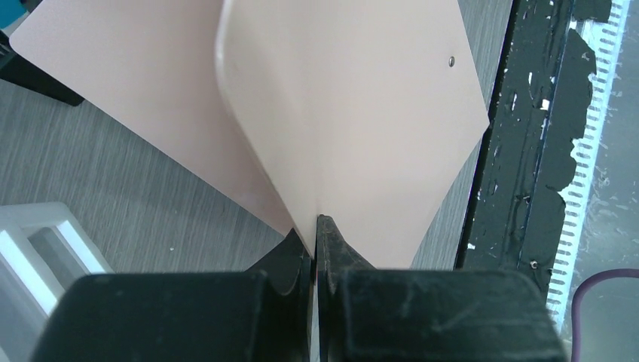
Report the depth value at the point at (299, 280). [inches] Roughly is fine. approximately 3 inches
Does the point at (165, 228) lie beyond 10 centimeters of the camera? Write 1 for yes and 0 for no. 1
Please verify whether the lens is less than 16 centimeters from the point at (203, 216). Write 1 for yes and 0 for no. 0
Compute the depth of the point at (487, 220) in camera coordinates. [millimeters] approximately 350 millimeters
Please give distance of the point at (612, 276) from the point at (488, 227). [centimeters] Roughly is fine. approximately 15 centimeters
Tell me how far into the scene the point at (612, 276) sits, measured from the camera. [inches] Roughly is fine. approximately 14 inches
